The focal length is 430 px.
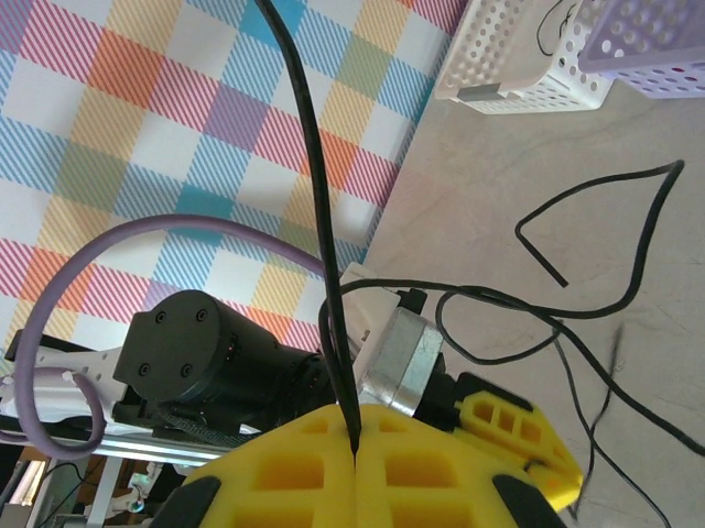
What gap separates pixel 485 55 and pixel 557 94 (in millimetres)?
192

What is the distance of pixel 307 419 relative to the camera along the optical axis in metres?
0.08

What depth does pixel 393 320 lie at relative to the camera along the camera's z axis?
0.571ft

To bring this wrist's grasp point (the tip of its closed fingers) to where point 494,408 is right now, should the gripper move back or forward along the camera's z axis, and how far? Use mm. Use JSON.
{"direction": "forward", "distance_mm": 121}

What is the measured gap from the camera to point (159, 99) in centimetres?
67.8

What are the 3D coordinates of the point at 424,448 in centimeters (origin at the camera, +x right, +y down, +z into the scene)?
(1.3, 3.0, 7.2)

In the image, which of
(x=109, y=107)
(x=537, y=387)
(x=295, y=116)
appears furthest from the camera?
(x=295, y=116)

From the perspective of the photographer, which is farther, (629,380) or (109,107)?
(109,107)

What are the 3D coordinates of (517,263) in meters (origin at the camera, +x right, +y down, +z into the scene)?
(0.180, -0.002, 0.457)

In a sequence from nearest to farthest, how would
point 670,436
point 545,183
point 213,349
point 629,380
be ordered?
point 213,349 < point 670,436 < point 629,380 < point 545,183

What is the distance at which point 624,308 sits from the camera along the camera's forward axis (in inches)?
13.40

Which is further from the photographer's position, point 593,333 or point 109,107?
point 109,107

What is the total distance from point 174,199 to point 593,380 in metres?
0.64

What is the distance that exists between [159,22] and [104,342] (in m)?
0.53

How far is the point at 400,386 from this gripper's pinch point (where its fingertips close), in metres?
0.07

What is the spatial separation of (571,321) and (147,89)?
0.67m

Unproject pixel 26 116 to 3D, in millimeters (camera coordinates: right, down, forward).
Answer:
(-470, -220, 629)

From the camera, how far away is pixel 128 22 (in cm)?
64.4

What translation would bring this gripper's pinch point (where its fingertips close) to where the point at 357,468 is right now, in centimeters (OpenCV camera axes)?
(0.0, -0.4, -2.6)

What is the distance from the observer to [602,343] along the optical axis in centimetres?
34.7

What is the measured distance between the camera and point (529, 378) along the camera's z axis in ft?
1.31

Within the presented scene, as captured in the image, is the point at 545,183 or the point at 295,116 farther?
the point at 295,116

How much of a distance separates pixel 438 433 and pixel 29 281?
2.601 feet

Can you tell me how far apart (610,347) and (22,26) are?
82.2cm

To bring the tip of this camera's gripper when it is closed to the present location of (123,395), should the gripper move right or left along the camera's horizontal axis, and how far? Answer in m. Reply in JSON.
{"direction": "left", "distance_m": 0.164}

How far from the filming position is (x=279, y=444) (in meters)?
0.07

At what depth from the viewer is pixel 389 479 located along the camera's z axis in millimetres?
70
